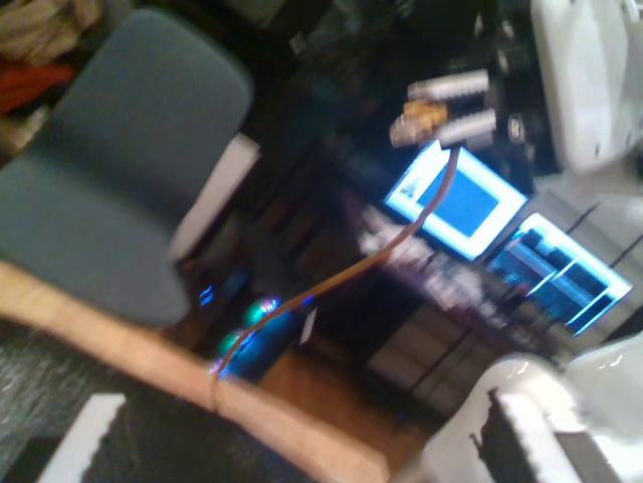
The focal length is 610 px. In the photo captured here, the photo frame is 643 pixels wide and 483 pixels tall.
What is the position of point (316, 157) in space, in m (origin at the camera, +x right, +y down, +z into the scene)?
(-0.026, -0.390, 2.692)

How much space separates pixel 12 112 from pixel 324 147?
133.4 cm

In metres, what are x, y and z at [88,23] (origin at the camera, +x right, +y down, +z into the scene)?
(-0.606, -0.576, 1.601)

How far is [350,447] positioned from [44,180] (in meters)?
1.003

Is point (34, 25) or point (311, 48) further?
point (311, 48)

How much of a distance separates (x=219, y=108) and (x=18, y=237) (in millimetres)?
587

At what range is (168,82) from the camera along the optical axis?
59.27 inches

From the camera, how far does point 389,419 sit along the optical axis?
2.823 metres

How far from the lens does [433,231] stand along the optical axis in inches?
92.67

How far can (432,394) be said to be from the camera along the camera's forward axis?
2.910 metres

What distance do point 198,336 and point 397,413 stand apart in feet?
4.421

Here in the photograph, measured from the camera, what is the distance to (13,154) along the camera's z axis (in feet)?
5.442

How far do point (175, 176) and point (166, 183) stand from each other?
0.031 m

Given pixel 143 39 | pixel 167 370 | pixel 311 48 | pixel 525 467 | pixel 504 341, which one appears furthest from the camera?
pixel 311 48

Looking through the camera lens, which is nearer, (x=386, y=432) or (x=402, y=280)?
(x=402, y=280)

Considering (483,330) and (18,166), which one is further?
(483,330)

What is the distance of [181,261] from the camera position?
2.512 m

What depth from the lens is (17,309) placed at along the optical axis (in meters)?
0.702

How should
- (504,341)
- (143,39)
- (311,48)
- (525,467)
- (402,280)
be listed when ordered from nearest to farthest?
(525,467)
(143,39)
(402,280)
(504,341)
(311,48)

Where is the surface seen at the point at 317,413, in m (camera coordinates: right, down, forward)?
(-0.019, 0.665, 2.456)

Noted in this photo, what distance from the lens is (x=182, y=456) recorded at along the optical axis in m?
0.563

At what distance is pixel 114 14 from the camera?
161.8cm

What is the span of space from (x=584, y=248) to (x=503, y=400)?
2.681m
